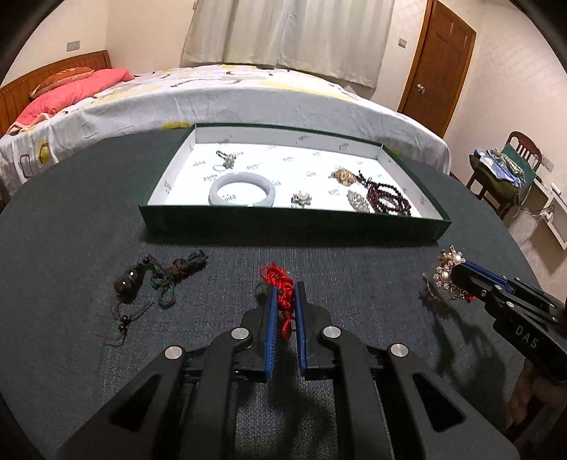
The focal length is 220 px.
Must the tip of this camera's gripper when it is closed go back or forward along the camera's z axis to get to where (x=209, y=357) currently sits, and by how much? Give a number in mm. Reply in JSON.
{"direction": "back", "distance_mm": 68}

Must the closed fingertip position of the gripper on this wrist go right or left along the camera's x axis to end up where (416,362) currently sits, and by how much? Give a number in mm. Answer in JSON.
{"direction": "right", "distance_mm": 45}

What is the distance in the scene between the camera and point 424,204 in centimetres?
25.7

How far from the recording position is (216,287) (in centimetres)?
15.0

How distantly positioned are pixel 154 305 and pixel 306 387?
116 millimetres

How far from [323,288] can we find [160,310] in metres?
0.122

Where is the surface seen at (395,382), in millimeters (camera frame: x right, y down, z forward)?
(35, 46, 51)

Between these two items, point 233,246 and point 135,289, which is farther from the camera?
point 233,246

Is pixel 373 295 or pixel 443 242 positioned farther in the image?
pixel 443 242

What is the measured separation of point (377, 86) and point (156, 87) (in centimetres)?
192.0

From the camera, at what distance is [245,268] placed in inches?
6.52

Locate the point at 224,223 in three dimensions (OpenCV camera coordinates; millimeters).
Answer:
(-49, -11, 167)

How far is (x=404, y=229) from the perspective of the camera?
203mm

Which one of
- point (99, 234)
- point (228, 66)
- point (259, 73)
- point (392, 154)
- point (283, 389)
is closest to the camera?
point (283, 389)

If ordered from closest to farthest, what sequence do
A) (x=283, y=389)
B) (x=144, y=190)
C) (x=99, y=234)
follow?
1. (x=283, y=389)
2. (x=99, y=234)
3. (x=144, y=190)

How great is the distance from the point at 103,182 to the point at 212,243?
8.55 inches

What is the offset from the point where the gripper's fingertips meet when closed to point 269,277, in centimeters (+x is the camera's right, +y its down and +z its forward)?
(-1.0, -0.9, 0.3)

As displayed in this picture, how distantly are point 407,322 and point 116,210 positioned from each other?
307 millimetres

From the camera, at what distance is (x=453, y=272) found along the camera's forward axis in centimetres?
14.2

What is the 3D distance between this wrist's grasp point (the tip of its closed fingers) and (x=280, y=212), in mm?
64

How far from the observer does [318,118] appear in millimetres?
462

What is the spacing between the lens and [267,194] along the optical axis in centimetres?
22.9

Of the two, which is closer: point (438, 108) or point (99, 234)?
point (99, 234)

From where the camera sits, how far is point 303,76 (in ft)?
3.591

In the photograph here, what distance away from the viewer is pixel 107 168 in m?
0.246

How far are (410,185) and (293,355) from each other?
0.941ft

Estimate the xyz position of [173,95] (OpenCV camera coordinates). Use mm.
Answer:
(-270, -339, 387)
